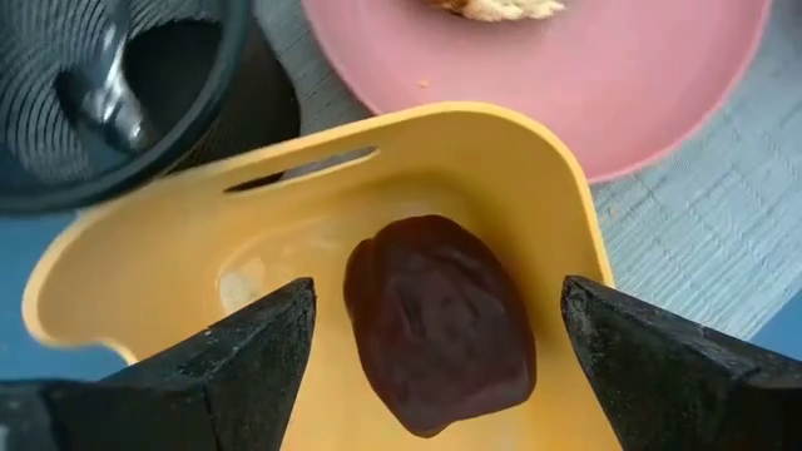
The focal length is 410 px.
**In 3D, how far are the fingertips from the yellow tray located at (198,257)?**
It's 0.096 m.

